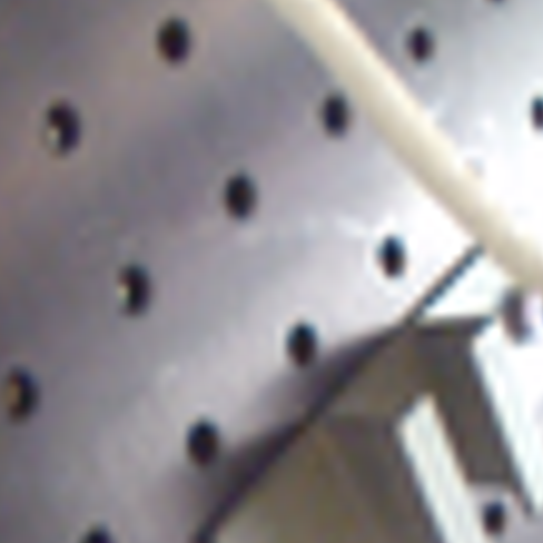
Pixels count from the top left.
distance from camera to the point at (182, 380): 18.9 cm
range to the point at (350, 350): 20.5 cm
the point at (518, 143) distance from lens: 22.8 cm
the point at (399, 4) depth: 21.4 cm
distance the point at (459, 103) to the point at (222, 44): 5.6 cm
